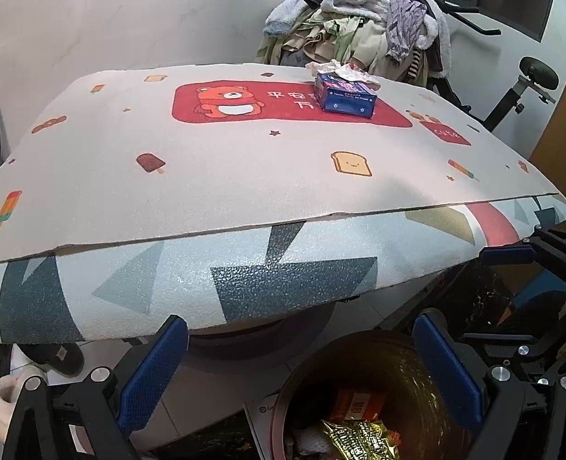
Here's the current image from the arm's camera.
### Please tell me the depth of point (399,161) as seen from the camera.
About 308 millimeters.

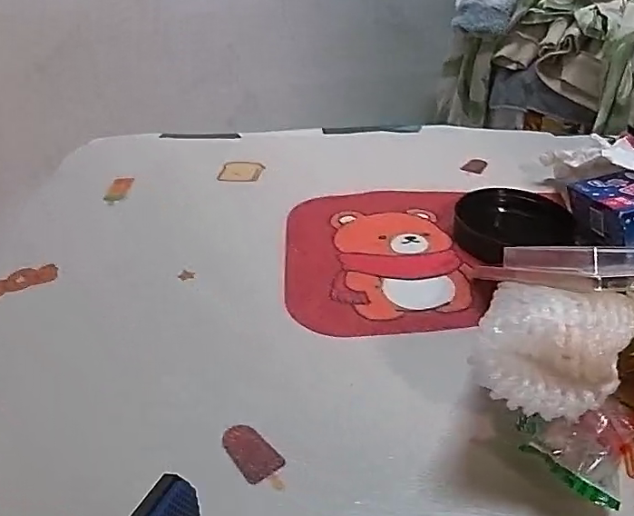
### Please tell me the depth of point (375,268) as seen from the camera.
About 377 millimeters.

